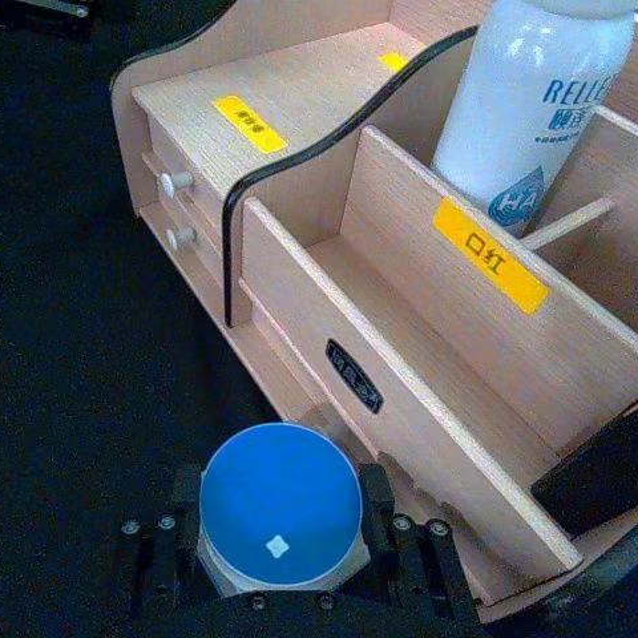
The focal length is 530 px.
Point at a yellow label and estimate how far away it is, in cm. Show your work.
Pixel: (491, 258)
Endpoints: (439, 208), (540, 305)
Apparent size = √((540 - 439)² + (305 - 208)²) = 140 px
True size ≈ 5.0 cm
Distance = focal length · true size / apparent size = 530 · 5.0 / 140 = 18.9 cm
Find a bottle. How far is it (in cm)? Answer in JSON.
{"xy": [546, 60], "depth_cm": 14.9}
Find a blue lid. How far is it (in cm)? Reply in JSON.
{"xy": [281, 505], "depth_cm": 15.3}
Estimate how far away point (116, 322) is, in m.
0.275
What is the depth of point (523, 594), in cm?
14.0
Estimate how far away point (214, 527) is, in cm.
15.0
